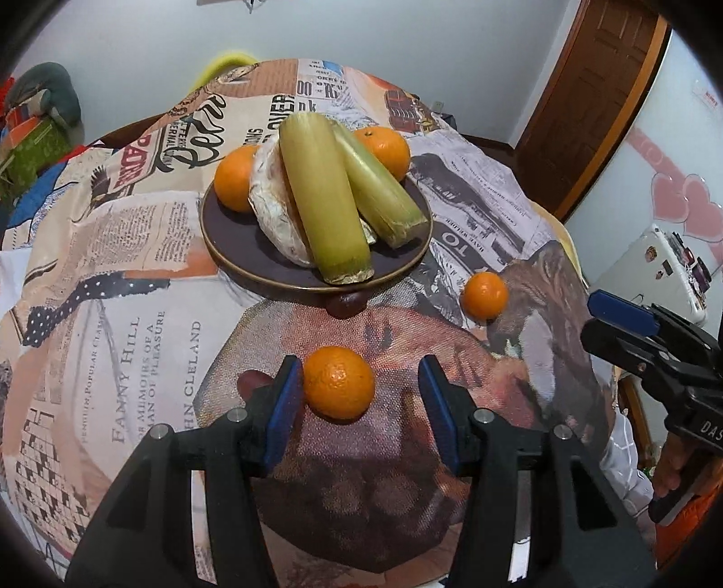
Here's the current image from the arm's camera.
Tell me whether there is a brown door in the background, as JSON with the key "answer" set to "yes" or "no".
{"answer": "yes"}

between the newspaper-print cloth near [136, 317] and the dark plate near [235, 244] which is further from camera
The dark plate

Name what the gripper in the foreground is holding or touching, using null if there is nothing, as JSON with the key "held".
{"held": null}

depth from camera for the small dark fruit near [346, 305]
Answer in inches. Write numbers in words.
Seven inches

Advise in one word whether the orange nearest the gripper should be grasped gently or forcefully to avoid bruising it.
Gently

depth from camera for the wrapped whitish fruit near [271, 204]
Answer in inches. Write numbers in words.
Six inches

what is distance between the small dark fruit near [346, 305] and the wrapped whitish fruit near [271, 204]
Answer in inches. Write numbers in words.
Three inches

